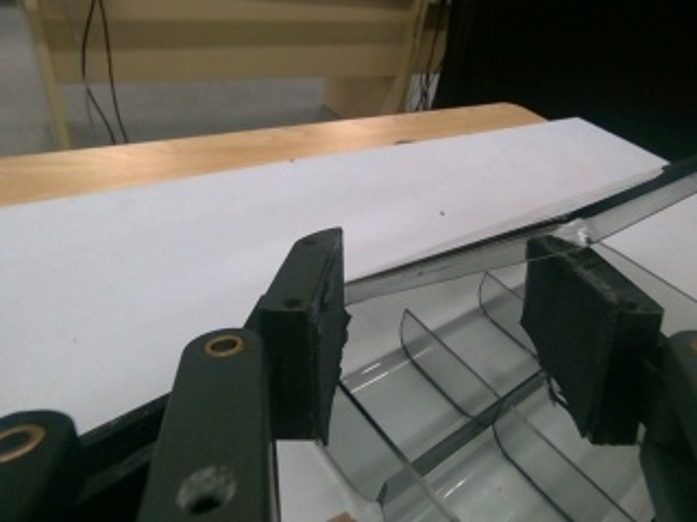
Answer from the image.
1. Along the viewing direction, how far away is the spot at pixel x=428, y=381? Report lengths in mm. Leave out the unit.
217
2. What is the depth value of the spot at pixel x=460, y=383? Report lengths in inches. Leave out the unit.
8.6
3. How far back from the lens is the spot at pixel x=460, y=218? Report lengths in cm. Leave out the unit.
34.1
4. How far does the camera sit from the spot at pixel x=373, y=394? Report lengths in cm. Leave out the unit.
20.9
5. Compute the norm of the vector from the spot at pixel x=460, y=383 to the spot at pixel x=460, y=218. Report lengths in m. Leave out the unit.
0.154
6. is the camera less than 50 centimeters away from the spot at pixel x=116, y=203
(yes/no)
Yes.
